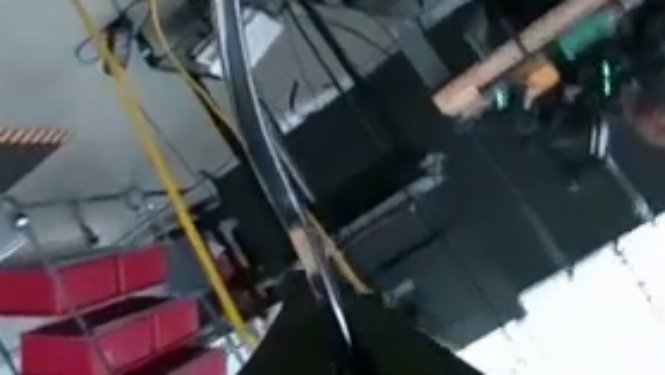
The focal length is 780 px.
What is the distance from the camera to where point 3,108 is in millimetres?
2409

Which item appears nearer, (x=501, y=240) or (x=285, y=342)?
(x=285, y=342)

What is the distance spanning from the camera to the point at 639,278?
9.942 ft

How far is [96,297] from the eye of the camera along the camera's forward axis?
3436 millimetres

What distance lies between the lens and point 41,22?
210.6 centimetres

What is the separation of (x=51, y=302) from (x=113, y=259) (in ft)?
1.648

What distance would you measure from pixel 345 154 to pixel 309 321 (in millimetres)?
2768

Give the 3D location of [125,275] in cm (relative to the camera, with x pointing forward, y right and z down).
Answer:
(370.4, -102.0, 43.4)

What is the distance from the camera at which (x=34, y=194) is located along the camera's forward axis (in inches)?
128.33

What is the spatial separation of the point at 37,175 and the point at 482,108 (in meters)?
1.795

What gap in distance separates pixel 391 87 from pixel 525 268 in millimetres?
900

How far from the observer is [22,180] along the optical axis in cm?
303.5

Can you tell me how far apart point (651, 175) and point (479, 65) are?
111.3 centimetres

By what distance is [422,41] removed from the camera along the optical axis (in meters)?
2.345

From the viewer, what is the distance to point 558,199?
295.5cm

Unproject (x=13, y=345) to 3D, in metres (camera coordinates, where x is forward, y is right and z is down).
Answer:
(3.235, -1.395, 0.689)

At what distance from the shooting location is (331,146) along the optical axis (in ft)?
9.406

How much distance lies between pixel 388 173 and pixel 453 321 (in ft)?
1.696

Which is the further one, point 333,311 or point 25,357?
point 25,357

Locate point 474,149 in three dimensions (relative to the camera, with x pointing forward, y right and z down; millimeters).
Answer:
(3007, 531, -146)
